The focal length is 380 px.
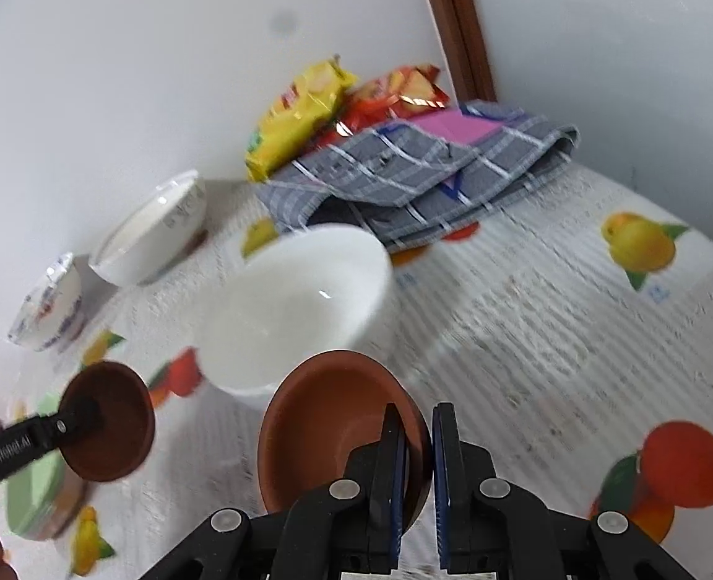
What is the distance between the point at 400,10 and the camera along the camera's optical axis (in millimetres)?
491

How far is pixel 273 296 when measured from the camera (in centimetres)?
25.3

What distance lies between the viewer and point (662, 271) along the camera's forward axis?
0.610 ft

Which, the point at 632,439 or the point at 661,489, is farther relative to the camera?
the point at 632,439

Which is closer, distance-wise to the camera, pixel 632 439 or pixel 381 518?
pixel 381 518

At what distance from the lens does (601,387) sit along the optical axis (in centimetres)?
15.8

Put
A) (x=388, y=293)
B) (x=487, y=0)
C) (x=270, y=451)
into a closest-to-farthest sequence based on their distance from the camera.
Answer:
(x=270, y=451), (x=388, y=293), (x=487, y=0)

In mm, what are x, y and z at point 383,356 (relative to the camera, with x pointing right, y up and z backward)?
(13, -33, -186)

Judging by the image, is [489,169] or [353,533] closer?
[353,533]

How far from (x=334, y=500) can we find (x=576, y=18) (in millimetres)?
501

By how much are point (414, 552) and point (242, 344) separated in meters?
0.16

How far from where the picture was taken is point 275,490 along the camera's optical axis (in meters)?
0.11

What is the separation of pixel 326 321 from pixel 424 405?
8.5cm

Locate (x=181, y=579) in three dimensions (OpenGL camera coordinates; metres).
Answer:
(-0.035, -0.051, -0.050)

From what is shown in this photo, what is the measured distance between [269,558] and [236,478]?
161mm

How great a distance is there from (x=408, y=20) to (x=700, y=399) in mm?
628

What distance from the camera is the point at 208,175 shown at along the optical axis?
0.55 meters

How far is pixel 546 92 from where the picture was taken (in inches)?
17.16

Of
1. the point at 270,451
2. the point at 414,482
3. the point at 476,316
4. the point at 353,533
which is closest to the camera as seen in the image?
the point at 353,533

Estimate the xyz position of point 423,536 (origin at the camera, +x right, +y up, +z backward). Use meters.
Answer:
(0.026, -0.110, -0.144)

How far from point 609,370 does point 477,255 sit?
0.12 metres

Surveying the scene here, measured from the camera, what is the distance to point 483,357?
199mm

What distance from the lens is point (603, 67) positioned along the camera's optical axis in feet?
1.04
